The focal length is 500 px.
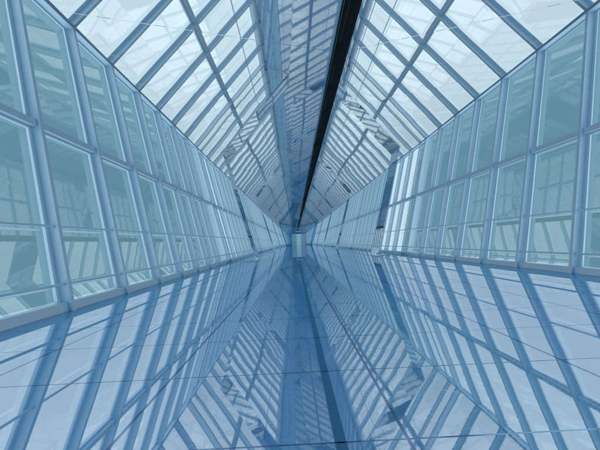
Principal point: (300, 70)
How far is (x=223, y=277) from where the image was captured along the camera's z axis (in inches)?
408

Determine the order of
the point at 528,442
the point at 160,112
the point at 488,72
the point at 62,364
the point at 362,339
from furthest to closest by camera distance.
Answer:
the point at 160,112
the point at 488,72
the point at 362,339
the point at 62,364
the point at 528,442

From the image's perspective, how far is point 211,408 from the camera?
2053 millimetres

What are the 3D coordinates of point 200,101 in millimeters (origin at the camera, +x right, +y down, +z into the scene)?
(-2566, 788, 12743)

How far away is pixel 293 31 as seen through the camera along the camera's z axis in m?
7.60

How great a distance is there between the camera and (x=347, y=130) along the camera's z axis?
1468 cm

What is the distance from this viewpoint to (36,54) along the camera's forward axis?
3653 centimetres

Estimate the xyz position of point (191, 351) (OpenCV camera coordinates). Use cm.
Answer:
(-69, 180, 317)

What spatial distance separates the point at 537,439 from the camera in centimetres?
160

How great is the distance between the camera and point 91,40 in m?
9.49

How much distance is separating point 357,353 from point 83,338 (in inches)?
87.3

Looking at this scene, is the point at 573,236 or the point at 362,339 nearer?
the point at 362,339

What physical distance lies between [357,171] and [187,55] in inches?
732

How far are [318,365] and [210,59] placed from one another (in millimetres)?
7259

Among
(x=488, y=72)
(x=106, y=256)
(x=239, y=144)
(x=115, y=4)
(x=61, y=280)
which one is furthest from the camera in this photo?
(x=106, y=256)

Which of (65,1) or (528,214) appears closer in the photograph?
(65,1)

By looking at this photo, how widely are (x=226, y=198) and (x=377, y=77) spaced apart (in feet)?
40.0

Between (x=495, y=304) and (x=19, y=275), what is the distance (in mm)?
30529

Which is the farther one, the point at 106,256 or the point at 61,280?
the point at 106,256

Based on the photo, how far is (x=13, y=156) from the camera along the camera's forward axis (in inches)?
1262

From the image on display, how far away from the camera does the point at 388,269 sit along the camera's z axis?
1073 cm

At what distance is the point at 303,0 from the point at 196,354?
4466mm

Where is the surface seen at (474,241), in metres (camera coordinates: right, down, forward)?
(9.95, 9.74, 28.31)
